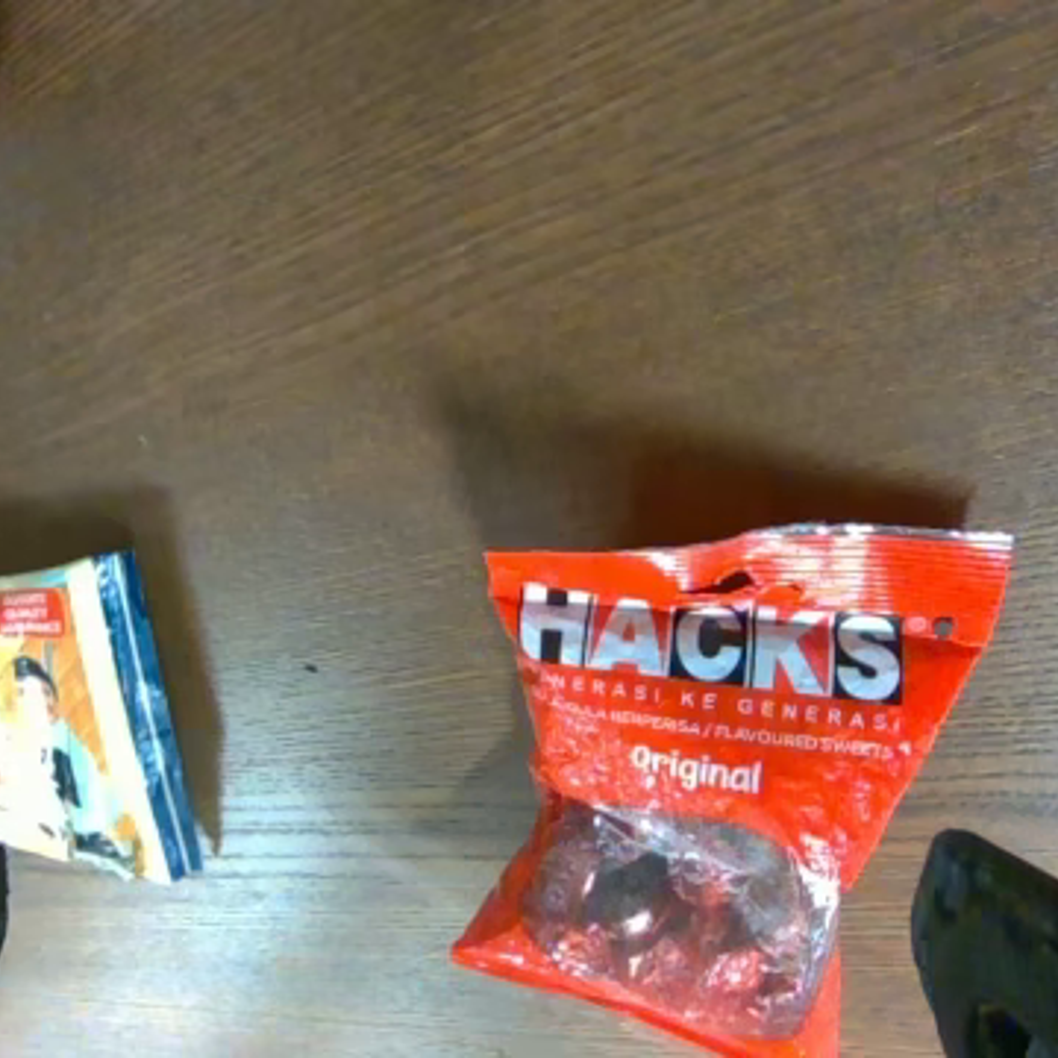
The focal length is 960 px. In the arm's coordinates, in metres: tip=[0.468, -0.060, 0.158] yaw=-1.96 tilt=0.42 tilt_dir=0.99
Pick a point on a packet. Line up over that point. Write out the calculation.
Packet: pixel (747, 662)
Going straight down, the gripper lands at: (723, 460)
Gap right in the picture ≈ 0.015 m
Gap up in the picture ≈ -0.034 m
Picture right, in the arm's axes = (cos(yaw), sin(yaw)) = (cos(-1.96), sin(-1.96)) = (-0.379, -0.925)
Picture up, in the arm's axes = (-sin(yaw), cos(yaw)) = (0.925, -0.379)
Move = gap right * picture right + gap up * picture up = 0.015 * (-0.379, -0.925) + (-0.034) * (0.925, -0.379) = (-0.037, -0.001) m
New position = tip + move = (0.468, -0.060) + (-0.037, -0.001) = (0.431, -0.061) m
Distance to move = sqrt((-0.037)^2 + (-0.001)^2) = 0.037 m
Already lined up (within 0.02 m)? 0.037 >= 0.02, so no
